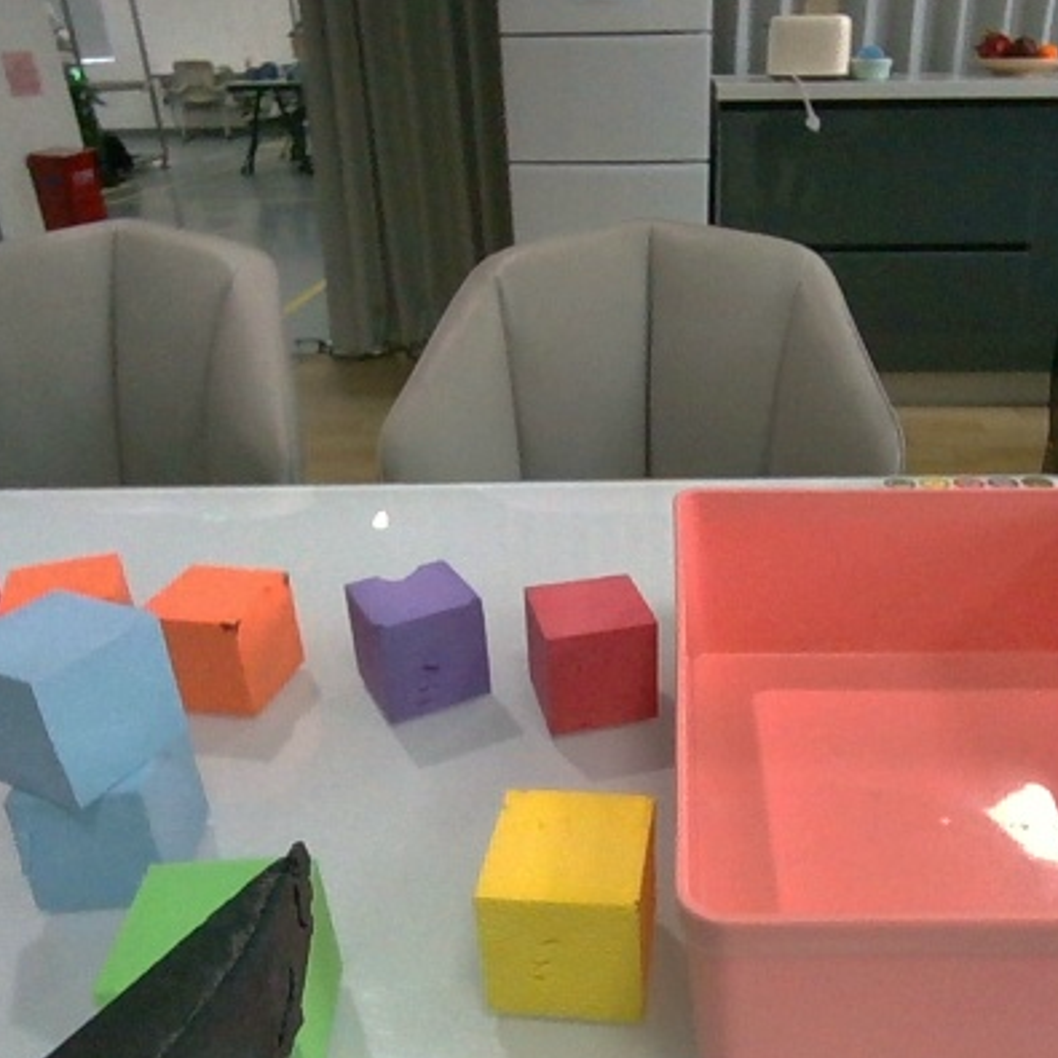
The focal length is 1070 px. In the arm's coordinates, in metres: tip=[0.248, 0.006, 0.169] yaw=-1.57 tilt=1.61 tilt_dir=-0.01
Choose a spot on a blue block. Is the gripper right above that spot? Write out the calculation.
Blue block: pixel (65, 700)
Going straight down, the gripper lands: below the picture
Offset right in the picture ≈ -0.228 m
Offset up in the picture ≈ 0.272 m
Picture right, in the arm's axes = (cos(yaw), sin(yaw)) = (cos(-1.57), sin(-1.57)) = (0.001, -1.000)
Picture up, in the arm's axes = (-sin(yaw), cos(yaw)) = (1.000, 0.001)
Move = offset right × picture right + offset up × picture up = -0.228 × (0.001, -1.000) + 0.272 × (1.000, 0.001) = (0.272, 0.228) m
Target = tip + move = (0.248, 0.006) + (0.272, 0.228) = (0.520, 0.234) m
Distance to move = √(0.272² + 0.228²) = 0.355 m
Lined up (within 0.02 m)? 0.355 ≥ 0.02, so no
